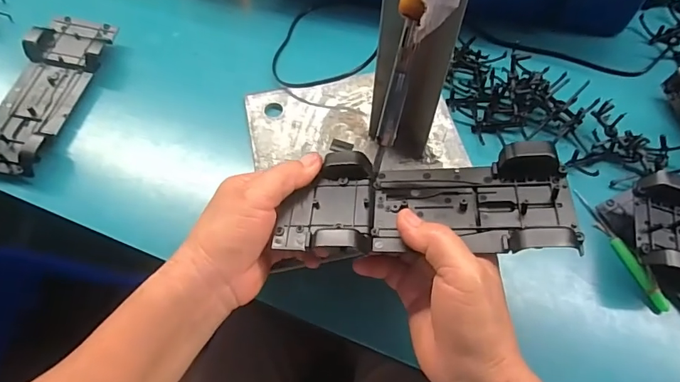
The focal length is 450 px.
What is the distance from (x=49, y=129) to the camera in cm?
42.6

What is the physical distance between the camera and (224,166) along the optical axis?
42.0 centimetres

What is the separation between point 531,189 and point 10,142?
453 millimetres

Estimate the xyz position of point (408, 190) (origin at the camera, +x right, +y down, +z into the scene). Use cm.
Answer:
(4.8, -0.1, 32.1)

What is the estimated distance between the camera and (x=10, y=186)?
41.1cm

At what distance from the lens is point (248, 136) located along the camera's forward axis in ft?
1.441

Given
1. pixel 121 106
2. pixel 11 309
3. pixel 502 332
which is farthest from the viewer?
pixel 11 309

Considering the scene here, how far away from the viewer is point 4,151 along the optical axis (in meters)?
0.417

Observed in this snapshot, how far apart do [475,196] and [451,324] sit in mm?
91

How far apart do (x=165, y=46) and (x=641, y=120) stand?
0.508 m

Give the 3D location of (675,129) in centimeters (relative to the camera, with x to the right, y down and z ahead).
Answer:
(31.3, -5.7, 42.1)

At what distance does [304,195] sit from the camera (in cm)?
32.5

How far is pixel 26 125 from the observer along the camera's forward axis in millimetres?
432

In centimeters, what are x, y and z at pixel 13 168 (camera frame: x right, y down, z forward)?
(-29.7, -2.1, 41.0)

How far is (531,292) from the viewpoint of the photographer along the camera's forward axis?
1.207 feet

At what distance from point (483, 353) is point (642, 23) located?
0.443 metres

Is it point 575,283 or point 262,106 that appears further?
point 262,106

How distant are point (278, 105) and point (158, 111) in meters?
0.125

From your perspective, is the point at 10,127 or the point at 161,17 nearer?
the point at 10,127

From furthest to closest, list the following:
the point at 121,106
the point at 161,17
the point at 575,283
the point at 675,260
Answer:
the point at 161,17
the point at 121,106
the point at 575,283
the point at 675,260

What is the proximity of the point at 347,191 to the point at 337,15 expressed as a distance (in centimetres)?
28.0

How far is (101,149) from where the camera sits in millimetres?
433
